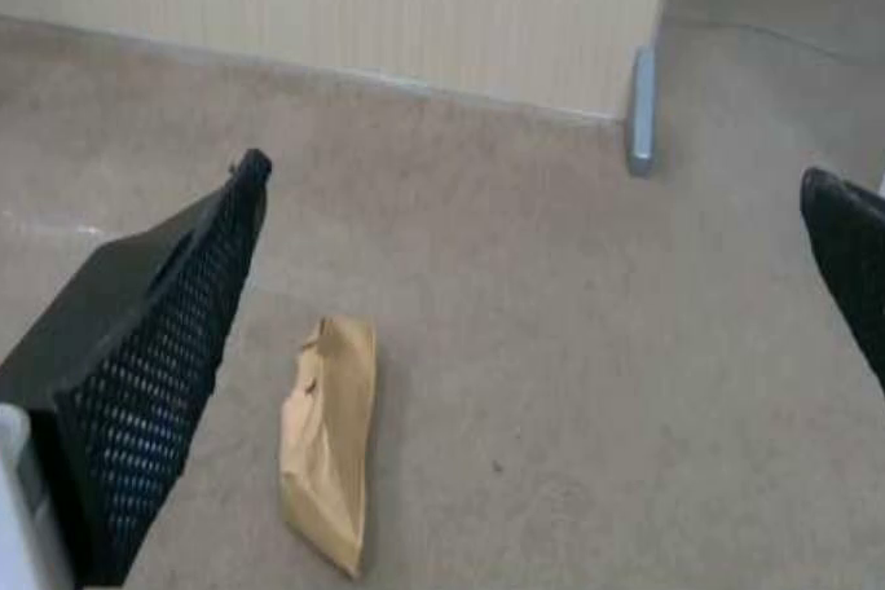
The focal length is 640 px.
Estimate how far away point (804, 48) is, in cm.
155.3
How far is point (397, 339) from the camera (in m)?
0.695
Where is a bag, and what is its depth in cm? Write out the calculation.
Position in the image: (329, 439)
Edge pixels: (279, 441), (369, 448)
Size in pixels = √((369 − 279)² + (448 − 441)²) = 90 px
True size ≈ 7.7 cm
Distance = focal length × true size ÷ size in pixels = 640 × 7.7 ÷ 90 = 54.8 cm
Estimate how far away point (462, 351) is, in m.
0.699
